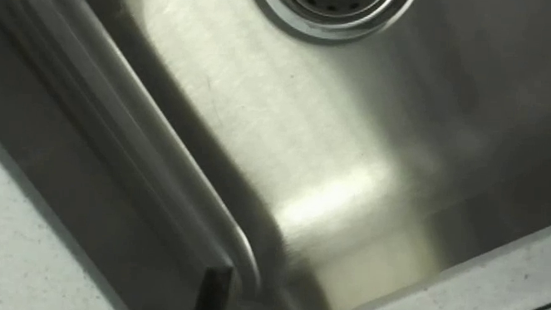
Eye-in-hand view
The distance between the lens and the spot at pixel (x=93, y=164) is 41cm.
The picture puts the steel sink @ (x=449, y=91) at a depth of 43cm.
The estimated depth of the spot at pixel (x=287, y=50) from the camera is 44cm.
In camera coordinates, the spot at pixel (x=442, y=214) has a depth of 44cm.
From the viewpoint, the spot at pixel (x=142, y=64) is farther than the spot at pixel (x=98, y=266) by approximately 10cm.
